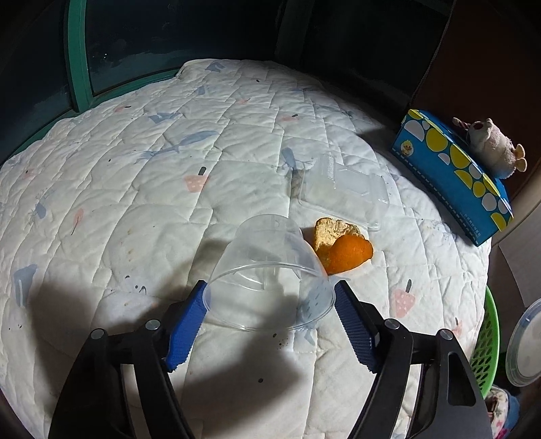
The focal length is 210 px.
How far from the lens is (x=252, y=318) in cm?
12.2

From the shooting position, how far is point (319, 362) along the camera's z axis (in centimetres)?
11.1

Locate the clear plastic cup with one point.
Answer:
(267,274)

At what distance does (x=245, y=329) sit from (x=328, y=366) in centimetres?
6.0

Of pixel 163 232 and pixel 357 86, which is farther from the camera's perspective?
pixel 357 86

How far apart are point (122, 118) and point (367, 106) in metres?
0.52

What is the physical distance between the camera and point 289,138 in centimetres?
24.1

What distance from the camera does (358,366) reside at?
0.11m

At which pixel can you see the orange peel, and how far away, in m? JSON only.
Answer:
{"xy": [345, 250], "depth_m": 0.138}

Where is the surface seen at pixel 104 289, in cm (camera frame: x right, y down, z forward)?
(-11.8, 4.3, 11.0)

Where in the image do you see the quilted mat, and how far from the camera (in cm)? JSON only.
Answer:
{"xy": [142, 189], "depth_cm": 16.3}

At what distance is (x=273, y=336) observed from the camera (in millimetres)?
118

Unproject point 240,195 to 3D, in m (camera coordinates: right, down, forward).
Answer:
(-0.025, -0.030, 0.176)

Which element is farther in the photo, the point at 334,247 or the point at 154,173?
the point at 154,173

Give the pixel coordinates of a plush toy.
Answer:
[490,145]

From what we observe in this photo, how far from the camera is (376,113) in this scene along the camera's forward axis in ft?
1.27

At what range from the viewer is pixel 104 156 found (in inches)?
7.06

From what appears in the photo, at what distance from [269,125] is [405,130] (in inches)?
7.92

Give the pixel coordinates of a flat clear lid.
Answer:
[345, 196]

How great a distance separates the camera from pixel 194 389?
90 millimetres

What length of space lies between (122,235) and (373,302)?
203mm

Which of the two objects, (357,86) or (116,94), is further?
(357,86)

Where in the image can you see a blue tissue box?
[450,176]
